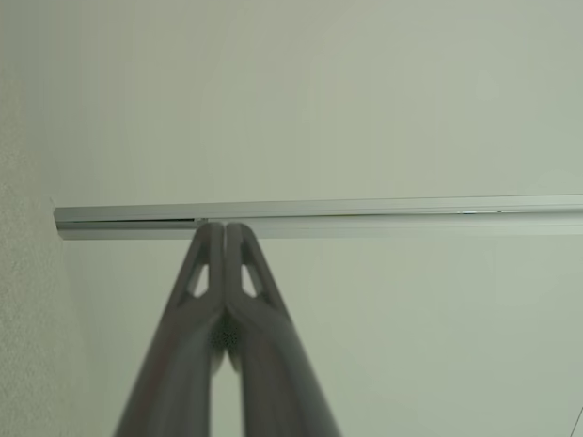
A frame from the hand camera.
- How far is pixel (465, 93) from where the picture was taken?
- That's 26.9 in.
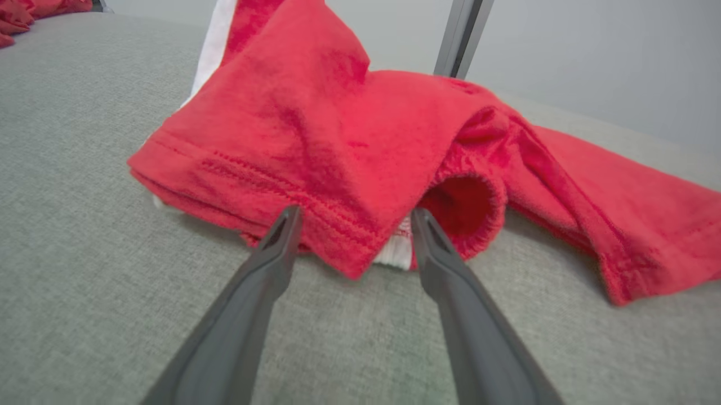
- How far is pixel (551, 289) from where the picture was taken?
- That's 4.7 in.
